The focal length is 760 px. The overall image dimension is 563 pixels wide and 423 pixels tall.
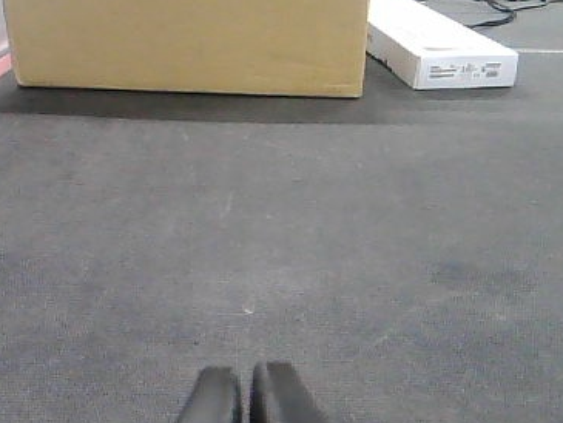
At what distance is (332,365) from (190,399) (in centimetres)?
33.0

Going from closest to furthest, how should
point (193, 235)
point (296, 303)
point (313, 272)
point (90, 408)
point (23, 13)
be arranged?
point (90, 408) → point (296, 303) → point (313, 272) → point (193, 235) → point (23, 13)

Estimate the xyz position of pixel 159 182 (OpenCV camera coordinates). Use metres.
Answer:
(-0.111, -0.026, 0.694)

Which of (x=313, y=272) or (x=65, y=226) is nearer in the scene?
(x=313, y=272)

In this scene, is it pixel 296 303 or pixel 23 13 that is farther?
pixel 23 13

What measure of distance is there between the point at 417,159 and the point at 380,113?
0.17 meters

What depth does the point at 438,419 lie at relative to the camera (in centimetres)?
38.8

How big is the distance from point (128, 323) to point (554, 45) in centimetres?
111.9

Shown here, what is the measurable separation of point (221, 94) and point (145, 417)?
0.66 meters

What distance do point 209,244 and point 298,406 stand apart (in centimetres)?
47.4

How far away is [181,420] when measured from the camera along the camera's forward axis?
3.75 inches

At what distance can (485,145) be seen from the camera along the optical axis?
0.82 metres

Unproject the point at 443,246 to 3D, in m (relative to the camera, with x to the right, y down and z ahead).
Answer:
(0.122, 0.026, 0.581)

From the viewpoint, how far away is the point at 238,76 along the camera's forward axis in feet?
3.21

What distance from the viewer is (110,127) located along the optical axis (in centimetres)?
84.6

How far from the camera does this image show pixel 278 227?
1.986 feet

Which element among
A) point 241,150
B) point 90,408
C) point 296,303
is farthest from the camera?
point 241,150

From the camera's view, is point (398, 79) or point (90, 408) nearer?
point (90, 408)

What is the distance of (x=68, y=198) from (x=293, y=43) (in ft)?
1.37

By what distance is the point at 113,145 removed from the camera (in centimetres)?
78.8

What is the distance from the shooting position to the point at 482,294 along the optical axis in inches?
20.09

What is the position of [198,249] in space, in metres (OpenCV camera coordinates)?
(-0.062, 0.028, 0.564)

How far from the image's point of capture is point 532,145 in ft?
2.69
